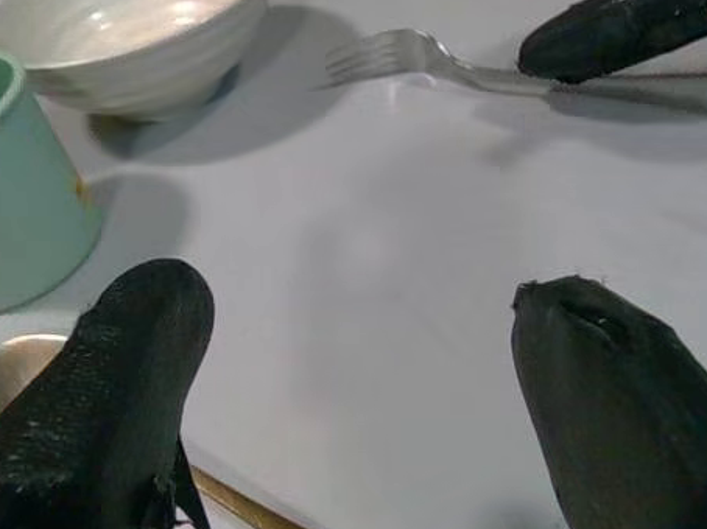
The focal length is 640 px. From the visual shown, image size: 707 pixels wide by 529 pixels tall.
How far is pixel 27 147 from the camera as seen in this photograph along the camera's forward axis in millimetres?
223

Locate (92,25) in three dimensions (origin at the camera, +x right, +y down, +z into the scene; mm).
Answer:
(-155, -142, 357)

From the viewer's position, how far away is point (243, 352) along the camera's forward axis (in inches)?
8.94

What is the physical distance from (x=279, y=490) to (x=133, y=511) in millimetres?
132

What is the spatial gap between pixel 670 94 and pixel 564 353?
23.9 cm

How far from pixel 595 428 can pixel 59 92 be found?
0.27 metres

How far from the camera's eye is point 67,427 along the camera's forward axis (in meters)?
0.06

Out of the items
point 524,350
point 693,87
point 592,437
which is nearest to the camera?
point 592,437

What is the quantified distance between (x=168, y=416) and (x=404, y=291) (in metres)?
0.16

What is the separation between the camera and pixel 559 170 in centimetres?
26.5

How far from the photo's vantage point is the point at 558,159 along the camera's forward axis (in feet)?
0.89

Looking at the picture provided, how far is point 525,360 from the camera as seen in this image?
103mm

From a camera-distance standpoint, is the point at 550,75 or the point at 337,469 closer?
the point at 337,469

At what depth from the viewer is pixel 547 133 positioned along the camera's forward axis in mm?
282

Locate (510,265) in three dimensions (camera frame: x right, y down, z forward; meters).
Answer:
(0.057, 0.000, 0.236)

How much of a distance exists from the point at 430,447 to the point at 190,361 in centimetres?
12.0

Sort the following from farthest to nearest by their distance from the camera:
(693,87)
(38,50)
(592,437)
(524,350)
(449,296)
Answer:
1. (38,50)
2. (693,87)
3. (449,296)
4. (524,350)
5. (592,437)

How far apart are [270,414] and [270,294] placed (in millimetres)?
51

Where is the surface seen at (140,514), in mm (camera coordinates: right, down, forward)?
(-24, 28, 69)

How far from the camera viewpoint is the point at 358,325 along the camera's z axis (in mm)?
228

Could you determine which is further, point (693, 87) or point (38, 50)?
point (38, 50)

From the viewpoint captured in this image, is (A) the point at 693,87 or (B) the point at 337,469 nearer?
(B) the point at 337,469

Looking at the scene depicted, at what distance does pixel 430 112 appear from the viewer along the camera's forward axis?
11.98 inches
